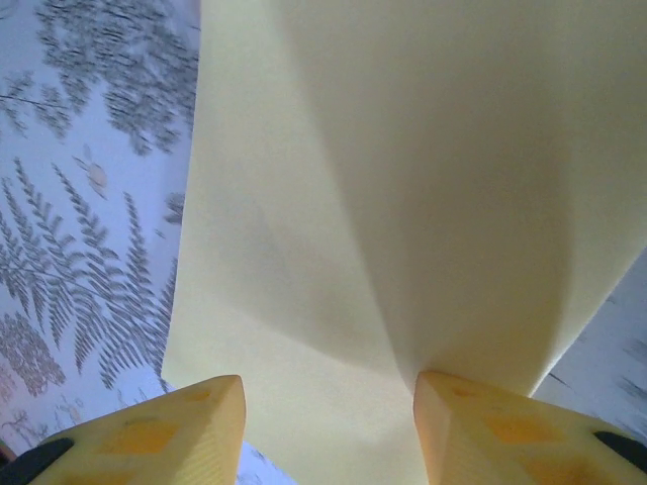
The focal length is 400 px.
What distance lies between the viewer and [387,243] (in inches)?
3.43

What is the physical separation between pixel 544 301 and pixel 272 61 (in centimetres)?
7.6

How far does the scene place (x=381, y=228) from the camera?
0.087 m

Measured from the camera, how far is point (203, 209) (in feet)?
0.371

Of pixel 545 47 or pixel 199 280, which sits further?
pixel 199 280

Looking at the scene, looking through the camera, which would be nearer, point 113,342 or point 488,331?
point 488,331

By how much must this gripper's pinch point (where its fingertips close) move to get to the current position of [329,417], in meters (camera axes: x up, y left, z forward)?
(-0.014, 0.000, 0.018)

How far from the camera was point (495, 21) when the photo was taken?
0.215ft

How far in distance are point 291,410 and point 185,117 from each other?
0.090 meters

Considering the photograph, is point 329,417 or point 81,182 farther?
point 81,182

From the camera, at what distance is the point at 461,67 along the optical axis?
2.76 inches

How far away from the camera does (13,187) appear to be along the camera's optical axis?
170 millimetres

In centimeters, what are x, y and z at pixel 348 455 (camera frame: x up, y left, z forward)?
(-6.1, -0.6, 11.1)

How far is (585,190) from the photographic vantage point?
2.59 inches

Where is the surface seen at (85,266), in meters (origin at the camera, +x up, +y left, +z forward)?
(-0.010, 0.097, 0.157)

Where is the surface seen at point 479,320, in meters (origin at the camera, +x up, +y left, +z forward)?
(-0.016, -0.032, 0.081)

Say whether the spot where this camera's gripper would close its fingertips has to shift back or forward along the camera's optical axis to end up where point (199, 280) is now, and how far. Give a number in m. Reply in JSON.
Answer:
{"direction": "forward", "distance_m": 0.029}

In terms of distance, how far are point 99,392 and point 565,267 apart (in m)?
0.199

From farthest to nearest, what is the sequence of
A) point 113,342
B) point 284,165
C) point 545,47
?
point 113,342, point 284,165, point 545,47

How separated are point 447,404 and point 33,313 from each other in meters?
0.211

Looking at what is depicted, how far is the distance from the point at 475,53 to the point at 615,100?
2.3cm

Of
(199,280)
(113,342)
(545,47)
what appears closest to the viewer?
(545,47)

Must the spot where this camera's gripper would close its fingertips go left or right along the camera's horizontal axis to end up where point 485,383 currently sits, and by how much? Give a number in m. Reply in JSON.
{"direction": "right", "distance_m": 0.033}

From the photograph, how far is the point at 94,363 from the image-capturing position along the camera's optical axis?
0.581 feet

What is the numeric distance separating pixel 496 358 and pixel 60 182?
160mm

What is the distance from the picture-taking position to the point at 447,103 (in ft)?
0.240

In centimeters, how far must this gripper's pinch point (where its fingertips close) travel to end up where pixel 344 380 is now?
1.2
